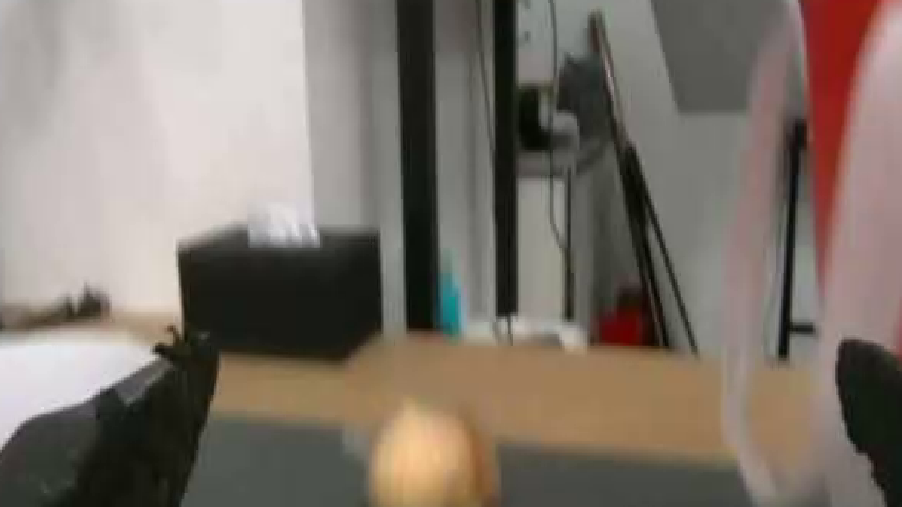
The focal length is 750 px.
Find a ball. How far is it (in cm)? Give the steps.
Location: (429, 471)
Edge pixels: (368, 470), (496, 470)
Span in pixels = 496 - 368 = 128 px
Actual span ~ 9.0 cm
Distance = focal length * actual span / span in pixels = 750 * 9.0 / 128 = 52.7 cm
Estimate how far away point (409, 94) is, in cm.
102.7
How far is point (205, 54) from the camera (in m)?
0.924
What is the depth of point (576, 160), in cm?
217.5
